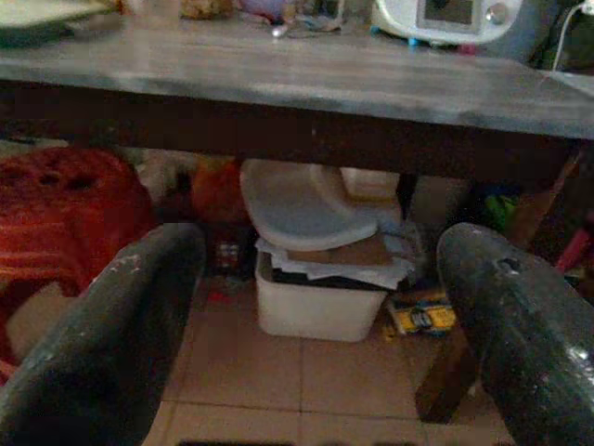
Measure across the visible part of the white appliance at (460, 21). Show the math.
Actual span: about 25.2 cm
Opposite edges: (372, 21), (513, 21)
Span in pixels = 513 - 372 = 141 px
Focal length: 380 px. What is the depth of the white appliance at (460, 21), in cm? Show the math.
Distance = focal length * actual span / span in pixels = 380 * 25.2 / 141 = 67.9 cm
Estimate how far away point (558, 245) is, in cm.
49.9
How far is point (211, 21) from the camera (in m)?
0.666
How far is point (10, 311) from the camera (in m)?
0.761
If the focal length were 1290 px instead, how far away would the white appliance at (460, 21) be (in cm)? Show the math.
Distance = focal length * actual span / span in pixels = 1290 * 25.2 / 141 = 230.6 cm
